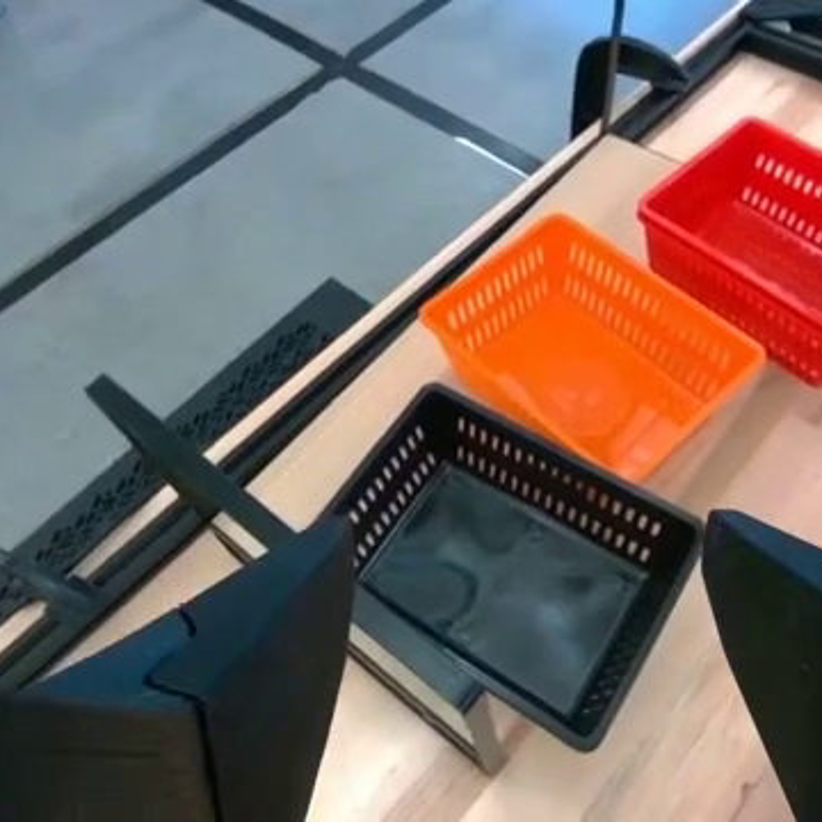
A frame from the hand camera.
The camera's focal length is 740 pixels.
fingertips to the black basket at (519, 560) under 10 centimetres? Answer: Nope.
